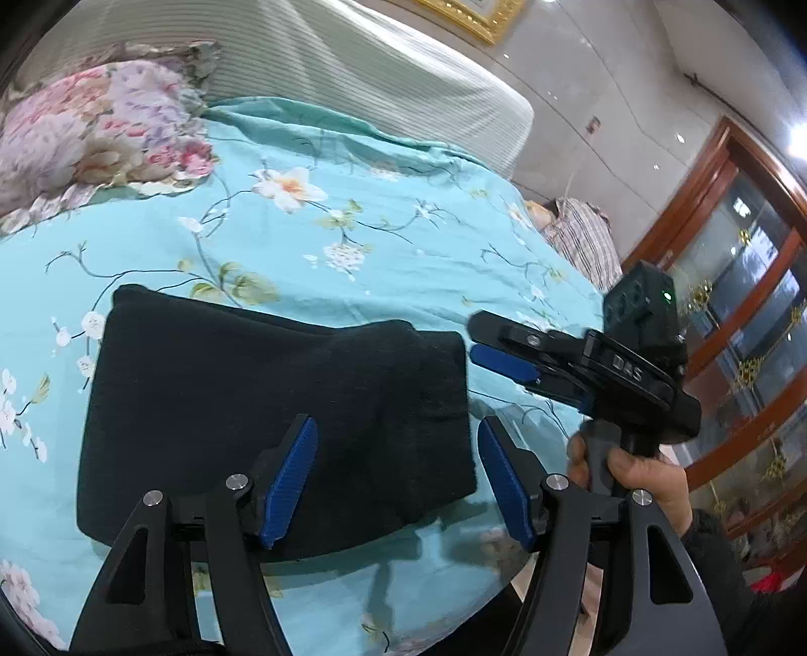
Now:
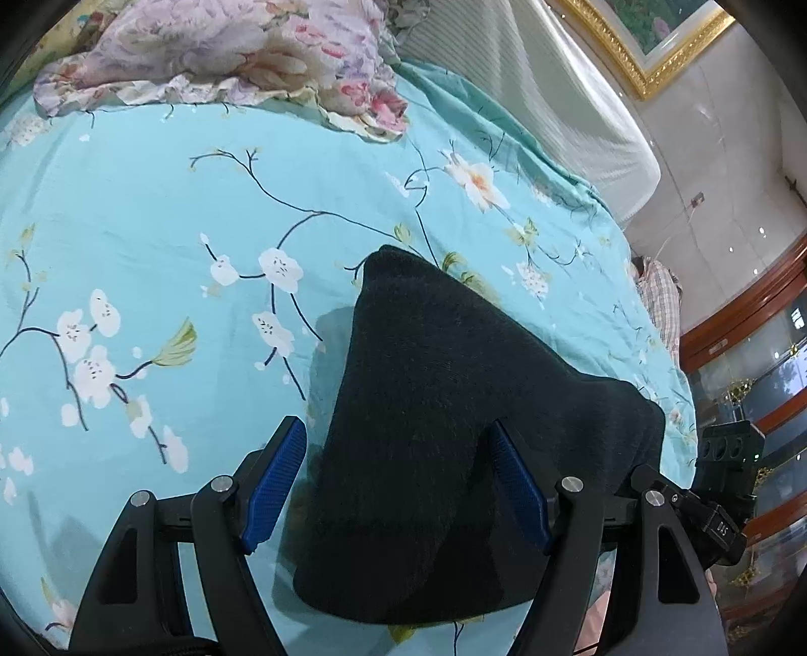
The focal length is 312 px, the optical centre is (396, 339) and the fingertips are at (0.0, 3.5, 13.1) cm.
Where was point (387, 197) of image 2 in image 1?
[174, 239]
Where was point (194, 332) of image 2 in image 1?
[49, 379]
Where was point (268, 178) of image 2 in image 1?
[90, 262]
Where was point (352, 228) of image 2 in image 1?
[144, 276]
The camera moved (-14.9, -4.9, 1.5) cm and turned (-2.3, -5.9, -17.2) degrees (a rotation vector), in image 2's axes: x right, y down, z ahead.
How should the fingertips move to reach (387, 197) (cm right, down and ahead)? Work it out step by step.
Match in image 1: (174, 239)
Lens distortion: too large to triangulate
Estimated depth: about 24.9 cm
Right of the camera: about -0.8 cm
Down from the camera: about -12.2 cm
From the fingertips = (right, down, depth) - fingertips = (-0.8, -12.2, 24.9) - (0.0, 3.5, 13.1) = (-0.8, -15.7, 11.8) cm
Is that point where the fingertips would close? no
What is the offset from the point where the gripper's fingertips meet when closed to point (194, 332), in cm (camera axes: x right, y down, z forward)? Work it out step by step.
Match in image 1: (49, 379)
Lens distortion: too large to triangulate
Estimated depth: about 12.9 cm
Right of the camera: about -9.8 cm
Down from the camera: about -0.4 cm
From the fingertips = (right, down, depth) - fingertips = (-9.8, -0.4, 12.9) - (0.0, 3.5, 13.1) = (-9.8, -3.9, -0.2) cm
Is that point where the fingertips would close? no
